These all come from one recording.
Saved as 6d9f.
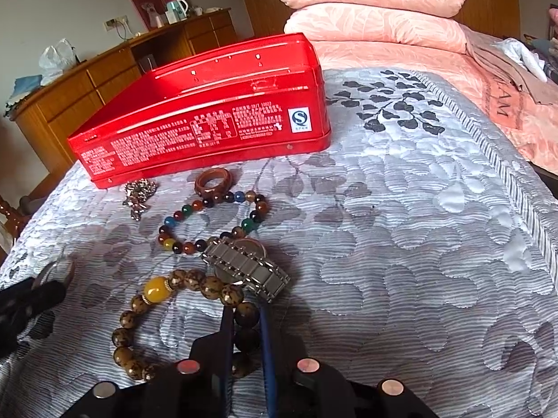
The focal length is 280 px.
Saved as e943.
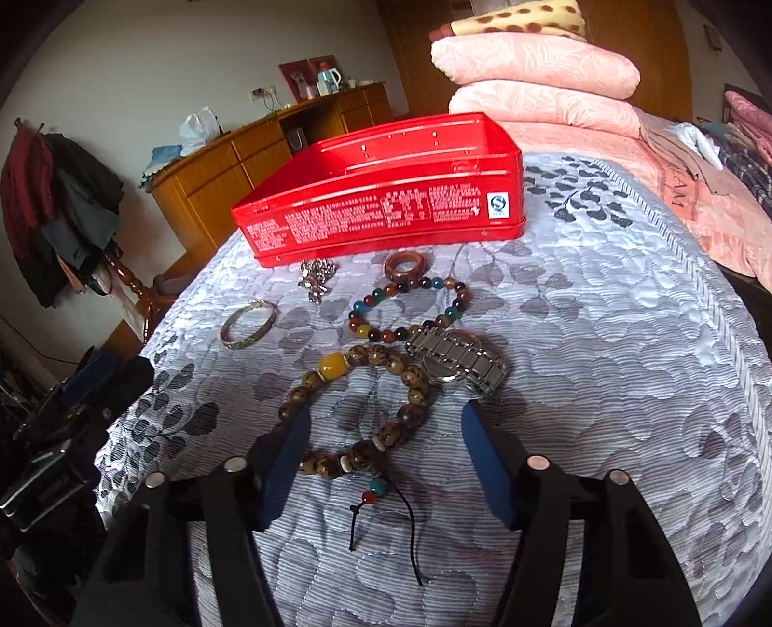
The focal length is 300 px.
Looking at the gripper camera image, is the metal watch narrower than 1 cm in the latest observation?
no
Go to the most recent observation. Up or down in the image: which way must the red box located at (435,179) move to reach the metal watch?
down
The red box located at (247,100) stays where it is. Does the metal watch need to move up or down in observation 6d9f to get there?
up
